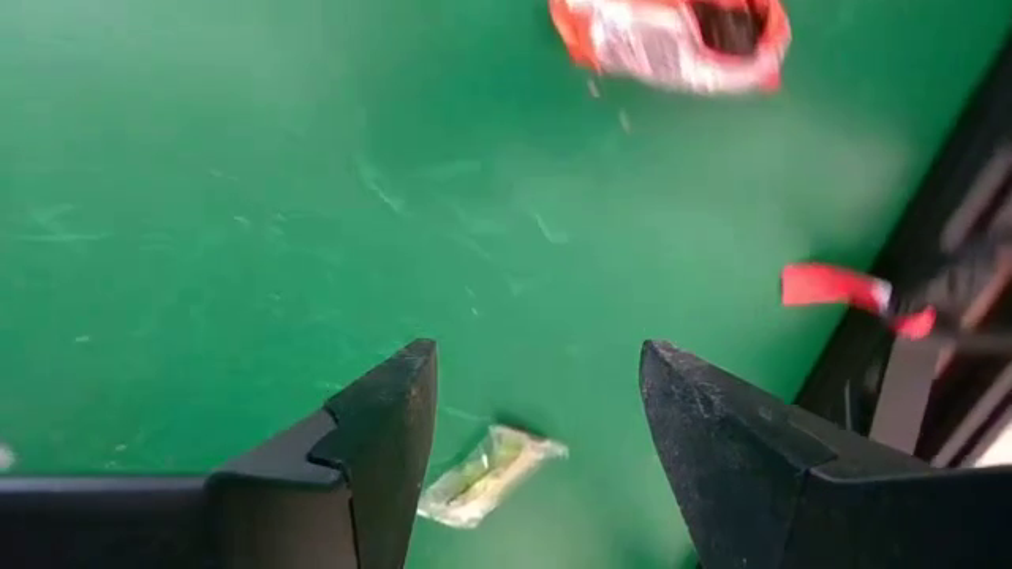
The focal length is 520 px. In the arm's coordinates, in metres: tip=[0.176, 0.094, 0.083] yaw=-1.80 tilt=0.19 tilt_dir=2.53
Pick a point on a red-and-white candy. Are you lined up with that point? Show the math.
Red-and-white candy: pixel (672, 38)
Spot straight below the gripper: (553, 205)
Error right in the image: about 0.030 m
Error up in the image: about 0.057 m
Image right, in the arm's axes = (cos(yaw), sin(yaw)) = (cos(-1.80), sin(-1.80)) = (-0.227, -0.974)
Image up, in the arm's axes = (-sin(yaw), cos(yaw)) = (0.974, -0.227)
Move = error right * image right + error up * image up = 0.030 * (-0.227, -0.974) + 0.057 * (0.974, -0.227) = (0.049, -0.042) m
Goal = tip + move = (0.176, 0.094) + (0.049, -0.042) = (0.225, 0.052) m
Length of the move = sqrt(0.049^2 + (-0.042)^2) = 0.065 m
Lined up (within 0.02 m)? 0.065 >= 0.02, so no
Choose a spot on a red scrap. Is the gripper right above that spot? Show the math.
Red scrap: pixel (848, 288)
Spot straight below the gripper: (553, 205)
Error right in the image: about 0.114 m
Error up in the image: about -0.029 m
Image right, in the arm's axes = (cos(yaw), sin(yaw)) = (cos(-1.80), sin(-1.80)) = (-0.227, -0.974)
Image up, in the arm's axes = (-sin(yaw), cos(yaw)) = (0.974, -0.227)
Move = error right * image right + error up * image up = 0.114 * (-0.227, -0.974) + (-0.029) * (0.974, -0.227) = (-0.054, -0.104) m
Goal = tip + move = (0.176, 0.094) + (-0.054, -0.104) = (0.122, -0.010) m
Length of the move = sqrt((-0.054)^2 + (-0.104)^2) = 0.117 m
Lined up (within 0.02 m)? 0.117 >= 0.02, so no
